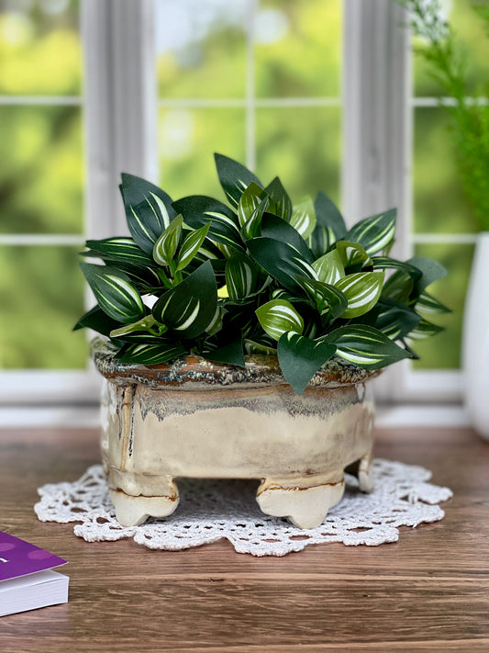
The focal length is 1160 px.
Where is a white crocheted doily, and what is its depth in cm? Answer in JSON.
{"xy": [247, 518], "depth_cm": 71.8}
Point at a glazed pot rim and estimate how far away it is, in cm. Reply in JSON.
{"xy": [217, 370], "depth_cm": 66.2}
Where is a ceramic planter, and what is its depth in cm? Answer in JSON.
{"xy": [233, 433], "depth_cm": 67.8}
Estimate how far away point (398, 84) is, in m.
1.00
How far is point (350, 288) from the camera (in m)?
0.67
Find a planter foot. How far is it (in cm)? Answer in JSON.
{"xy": [300, 499], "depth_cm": 69.0}
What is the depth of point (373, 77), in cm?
99.8
